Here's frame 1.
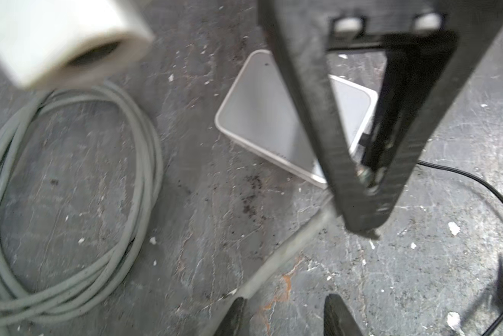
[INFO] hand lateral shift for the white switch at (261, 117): 1.5 cm to the left
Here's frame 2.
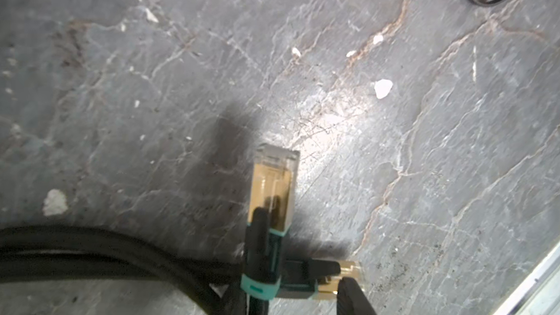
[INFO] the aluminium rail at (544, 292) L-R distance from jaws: 16.1 cm to the right
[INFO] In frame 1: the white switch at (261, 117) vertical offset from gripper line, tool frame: 3.5 cm up
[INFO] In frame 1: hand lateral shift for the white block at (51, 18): 5.5 cm to the left
